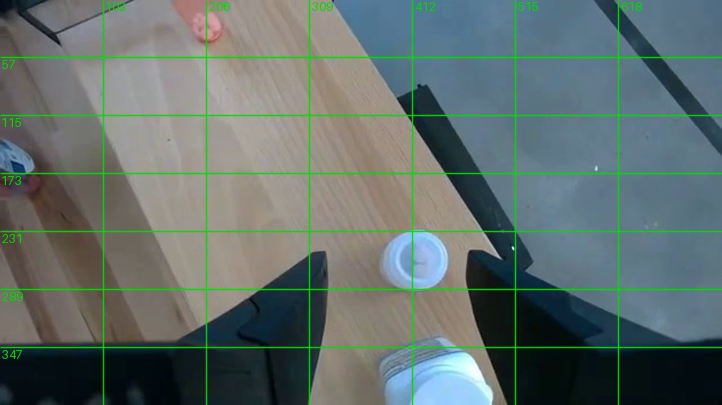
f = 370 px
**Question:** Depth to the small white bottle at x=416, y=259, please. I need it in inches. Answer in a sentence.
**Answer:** The z-distance from the camera to the small white bottle at x=416, y=259 is 7.5 in.

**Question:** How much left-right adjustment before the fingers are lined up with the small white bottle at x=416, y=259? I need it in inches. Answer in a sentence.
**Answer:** The off-center distance of the small white bottle at x=416, y=259 from the gripper centerline is 0.6 in to the right.

